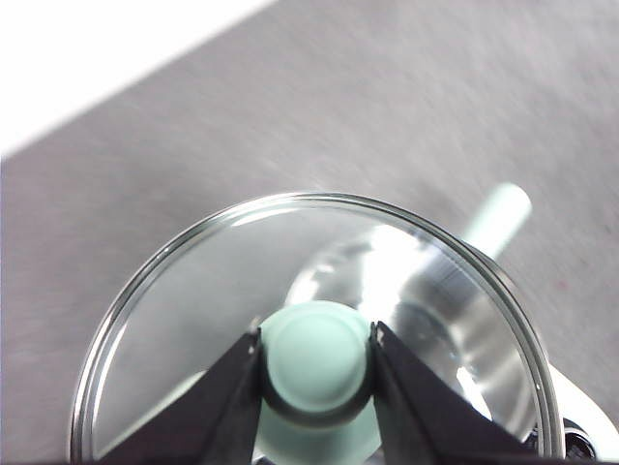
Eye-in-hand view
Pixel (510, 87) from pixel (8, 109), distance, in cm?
59.0 centimeters

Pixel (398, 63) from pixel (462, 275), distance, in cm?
47.6 centimeters

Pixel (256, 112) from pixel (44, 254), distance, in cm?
27.9 centimeters

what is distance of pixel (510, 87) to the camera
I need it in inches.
22.1 inches

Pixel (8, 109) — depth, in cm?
48.0 centimeters

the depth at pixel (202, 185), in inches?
19.2 inches

